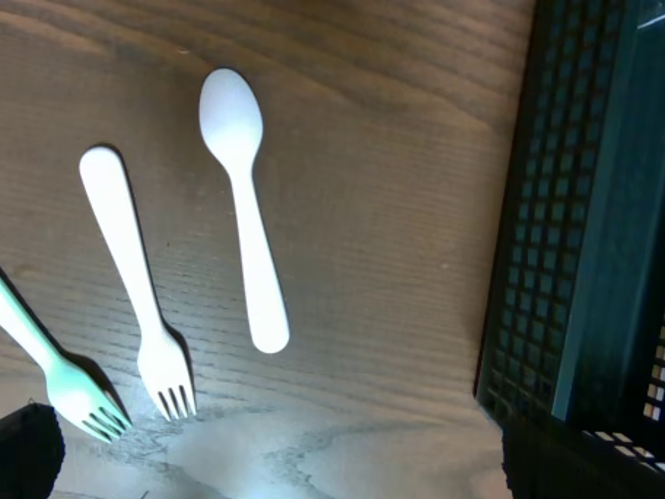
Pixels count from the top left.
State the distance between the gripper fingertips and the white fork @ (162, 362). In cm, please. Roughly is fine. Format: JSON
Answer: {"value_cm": 19}
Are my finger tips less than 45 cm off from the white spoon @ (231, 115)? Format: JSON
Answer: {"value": true}
